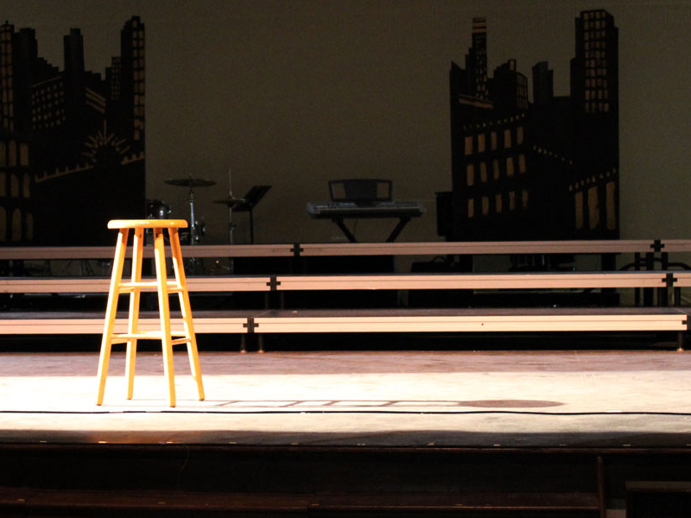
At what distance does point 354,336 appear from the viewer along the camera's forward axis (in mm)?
10492

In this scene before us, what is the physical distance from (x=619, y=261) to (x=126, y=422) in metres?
10.4

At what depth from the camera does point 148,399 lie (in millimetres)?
5380

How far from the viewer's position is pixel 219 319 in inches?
315

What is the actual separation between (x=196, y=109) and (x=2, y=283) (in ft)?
20.5

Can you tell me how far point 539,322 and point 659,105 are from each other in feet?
22.7

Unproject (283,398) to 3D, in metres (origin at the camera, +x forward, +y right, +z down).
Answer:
(5.49, -0.21, 0.47)

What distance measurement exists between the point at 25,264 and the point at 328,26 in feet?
11.4

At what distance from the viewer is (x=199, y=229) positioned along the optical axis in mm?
14104

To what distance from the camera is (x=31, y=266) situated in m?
14.5

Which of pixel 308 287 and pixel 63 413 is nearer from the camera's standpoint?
pixel 63 413

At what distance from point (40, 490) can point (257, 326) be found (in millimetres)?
4037

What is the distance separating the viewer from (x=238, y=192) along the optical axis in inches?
587

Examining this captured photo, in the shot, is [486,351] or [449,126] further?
[449,126]

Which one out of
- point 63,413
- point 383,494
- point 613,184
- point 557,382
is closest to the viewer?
point 383,494

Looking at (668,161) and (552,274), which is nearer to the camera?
(552,274)

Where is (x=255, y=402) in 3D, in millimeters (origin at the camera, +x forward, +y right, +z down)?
(5268, -294, 468)

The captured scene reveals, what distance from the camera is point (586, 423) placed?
4339 mm

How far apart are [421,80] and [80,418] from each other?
404 inches

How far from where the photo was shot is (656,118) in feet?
47.1

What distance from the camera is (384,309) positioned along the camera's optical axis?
926cm

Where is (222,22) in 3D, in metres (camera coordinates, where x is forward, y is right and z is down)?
(14.95, -1.14, -2.18)

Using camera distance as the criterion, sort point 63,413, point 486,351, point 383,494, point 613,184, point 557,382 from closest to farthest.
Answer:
1. point 383,494
2. point 63,413
3. point 557,382
4. point 486,351
5. point 613,184
